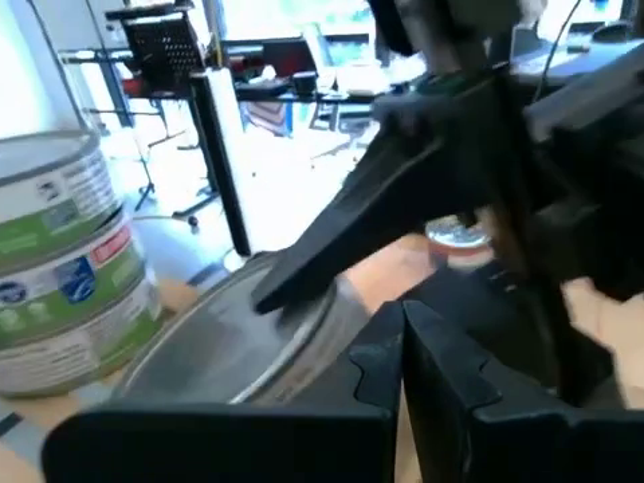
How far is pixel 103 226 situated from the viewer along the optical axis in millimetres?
194

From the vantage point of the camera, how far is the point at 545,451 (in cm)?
3.7

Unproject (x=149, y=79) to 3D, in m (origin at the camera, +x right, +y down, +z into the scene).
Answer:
(-0.878, -0.830, 2.316)

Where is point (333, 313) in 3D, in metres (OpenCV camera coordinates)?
(0.004, 0.020, 0.124)

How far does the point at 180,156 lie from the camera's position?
149.49 inches

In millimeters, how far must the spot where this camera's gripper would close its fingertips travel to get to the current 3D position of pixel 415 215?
32

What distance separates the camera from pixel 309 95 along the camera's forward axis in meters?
1.98

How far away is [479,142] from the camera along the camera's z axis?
0.362 feet

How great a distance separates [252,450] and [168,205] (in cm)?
308.5

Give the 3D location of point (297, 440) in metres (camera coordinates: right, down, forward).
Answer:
(-0.002, 0.016, 0.034)

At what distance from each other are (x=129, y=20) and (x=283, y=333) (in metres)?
2.53

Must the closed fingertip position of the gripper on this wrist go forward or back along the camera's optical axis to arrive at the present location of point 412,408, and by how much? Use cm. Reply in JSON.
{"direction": "back", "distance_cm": 2.0}

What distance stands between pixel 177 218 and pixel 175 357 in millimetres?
2753

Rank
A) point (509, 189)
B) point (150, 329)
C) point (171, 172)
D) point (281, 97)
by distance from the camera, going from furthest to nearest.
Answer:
point (171, 172) > point (281, 97) > point (150, 329) > point (509, 189)

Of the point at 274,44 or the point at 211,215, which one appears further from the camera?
the point at 211,215

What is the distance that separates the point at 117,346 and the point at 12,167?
0.08 metres

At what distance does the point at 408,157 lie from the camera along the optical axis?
0.448 feet

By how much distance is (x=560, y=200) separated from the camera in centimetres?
12.1

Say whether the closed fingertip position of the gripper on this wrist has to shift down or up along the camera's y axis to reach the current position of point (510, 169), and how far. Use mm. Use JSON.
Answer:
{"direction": "up", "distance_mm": 40}

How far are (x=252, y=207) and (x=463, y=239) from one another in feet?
5.79

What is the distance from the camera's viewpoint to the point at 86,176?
18.6 centimetres

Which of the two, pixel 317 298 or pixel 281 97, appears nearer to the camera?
pixel 317 298

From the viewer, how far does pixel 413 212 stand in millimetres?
122

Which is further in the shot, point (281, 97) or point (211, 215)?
point (211, 215)

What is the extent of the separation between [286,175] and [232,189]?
1.03m

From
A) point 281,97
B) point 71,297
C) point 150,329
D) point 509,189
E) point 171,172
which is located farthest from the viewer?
point 171,172

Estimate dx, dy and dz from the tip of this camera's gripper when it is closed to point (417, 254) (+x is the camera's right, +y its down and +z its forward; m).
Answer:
(0.108, -0.003, 0.462)
